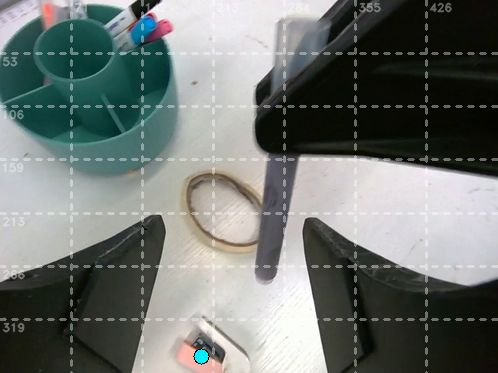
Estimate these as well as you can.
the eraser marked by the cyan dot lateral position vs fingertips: 3.2 cm to the left
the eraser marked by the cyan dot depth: 27.1 cm
